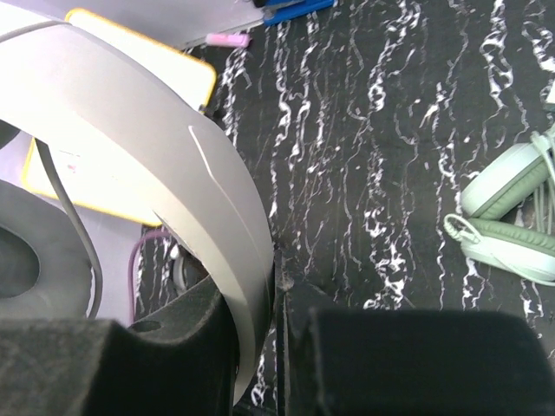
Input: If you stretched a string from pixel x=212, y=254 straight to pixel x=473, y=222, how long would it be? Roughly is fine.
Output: 39 centimeters
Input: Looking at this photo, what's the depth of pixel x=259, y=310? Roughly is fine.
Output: 11 centimeters
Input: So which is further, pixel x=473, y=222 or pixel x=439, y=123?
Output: pixel x=439, y=123
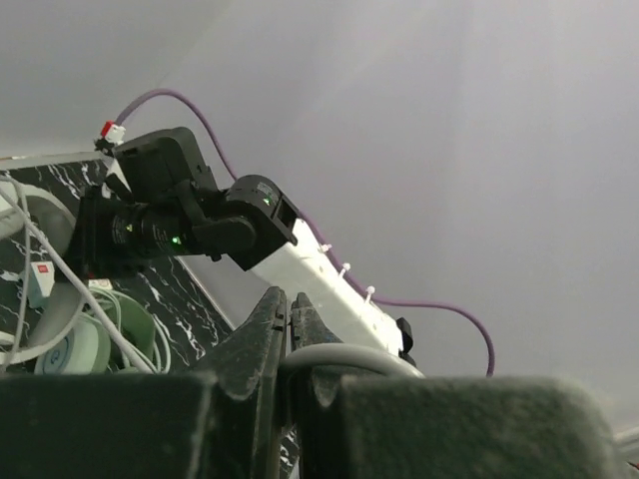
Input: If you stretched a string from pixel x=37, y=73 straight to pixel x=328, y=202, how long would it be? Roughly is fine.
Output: 50 centimeters
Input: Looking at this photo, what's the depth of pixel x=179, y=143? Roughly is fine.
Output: 37 centimeters
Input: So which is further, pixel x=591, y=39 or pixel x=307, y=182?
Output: pixel x=307, y=182
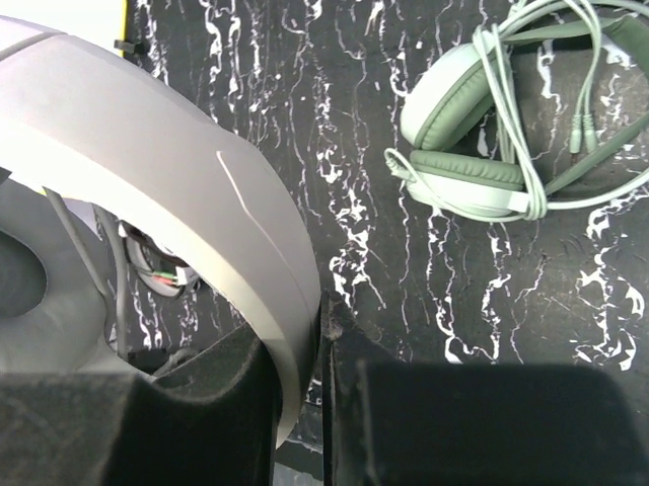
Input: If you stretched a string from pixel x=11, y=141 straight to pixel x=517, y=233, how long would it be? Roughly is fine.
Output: 43 centimeters
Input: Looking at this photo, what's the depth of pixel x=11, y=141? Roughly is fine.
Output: 7 centimeters
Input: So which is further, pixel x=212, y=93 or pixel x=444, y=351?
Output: pixel x=212, y=93
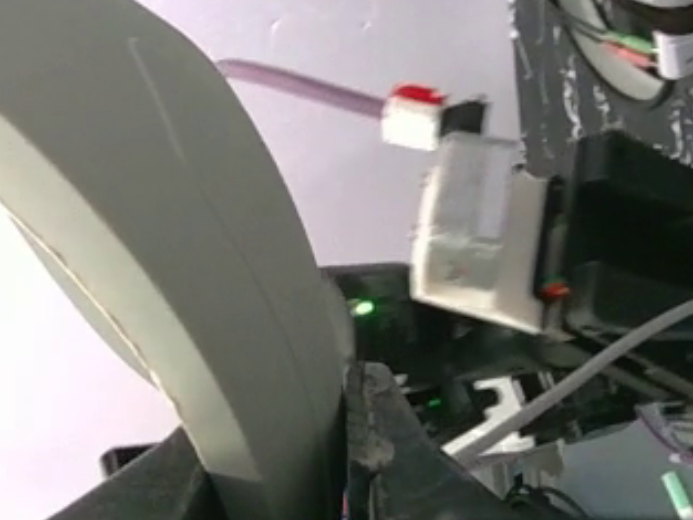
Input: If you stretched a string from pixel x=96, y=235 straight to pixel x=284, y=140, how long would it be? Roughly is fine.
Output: 80 centimeters
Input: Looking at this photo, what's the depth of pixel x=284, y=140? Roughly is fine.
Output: 88 centimeters
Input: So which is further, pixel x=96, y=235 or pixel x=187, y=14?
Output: pixel x=187, y=14
